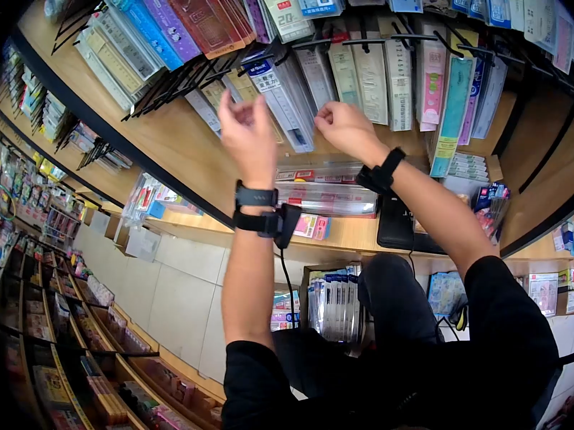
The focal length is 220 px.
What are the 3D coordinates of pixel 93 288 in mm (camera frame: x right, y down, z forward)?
(-2120, 802, 1613)

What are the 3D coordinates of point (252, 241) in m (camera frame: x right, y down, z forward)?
(-0.047, 0.035, 0.293)

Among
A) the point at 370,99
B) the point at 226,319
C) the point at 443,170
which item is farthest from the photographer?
the point at 443,170

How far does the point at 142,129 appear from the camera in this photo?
398 millimetres

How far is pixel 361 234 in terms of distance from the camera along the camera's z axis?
636 millimetres

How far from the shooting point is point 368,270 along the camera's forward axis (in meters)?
0.555

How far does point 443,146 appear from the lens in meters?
0.357

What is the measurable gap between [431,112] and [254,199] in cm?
34.7

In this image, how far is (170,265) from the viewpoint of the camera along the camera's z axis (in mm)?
1355

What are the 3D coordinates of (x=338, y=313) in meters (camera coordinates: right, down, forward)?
(0.185, 0.363, 0.740)

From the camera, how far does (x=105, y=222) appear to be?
1.527 meters

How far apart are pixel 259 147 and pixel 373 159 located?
0.162m

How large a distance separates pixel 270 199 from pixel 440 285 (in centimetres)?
92.6

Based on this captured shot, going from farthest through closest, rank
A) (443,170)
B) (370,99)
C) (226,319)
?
(443,170)
(370,99)
(226,319)

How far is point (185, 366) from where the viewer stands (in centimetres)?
103.9

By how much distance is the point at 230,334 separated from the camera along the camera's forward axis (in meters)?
0.283

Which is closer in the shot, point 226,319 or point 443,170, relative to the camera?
point 226,319

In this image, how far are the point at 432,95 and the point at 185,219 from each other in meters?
1.002

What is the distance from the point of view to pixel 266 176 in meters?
0.285

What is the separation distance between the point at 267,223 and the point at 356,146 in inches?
6.64

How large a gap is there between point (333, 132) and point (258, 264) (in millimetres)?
225

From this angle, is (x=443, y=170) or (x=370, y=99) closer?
(x=370, y=99)
